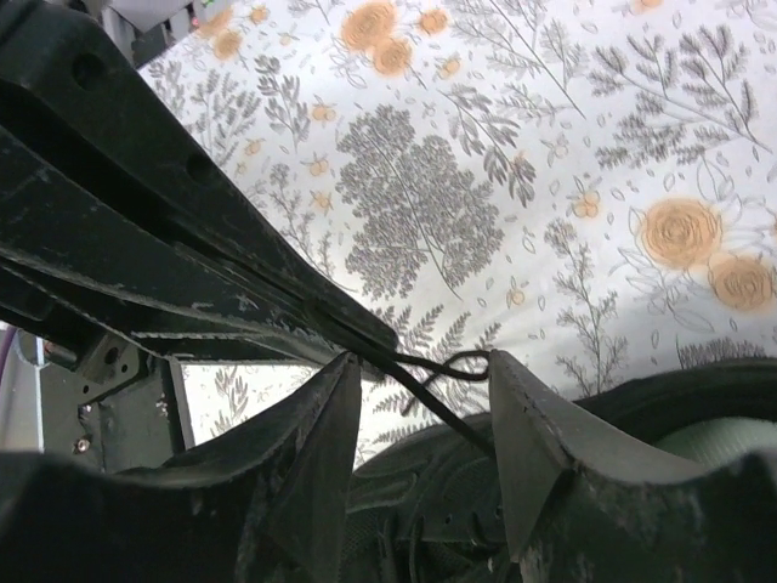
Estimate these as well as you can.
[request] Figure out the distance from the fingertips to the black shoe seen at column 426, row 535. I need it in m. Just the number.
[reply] 0.099
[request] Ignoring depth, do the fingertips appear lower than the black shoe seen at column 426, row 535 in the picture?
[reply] no
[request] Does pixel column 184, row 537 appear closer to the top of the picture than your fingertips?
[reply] no
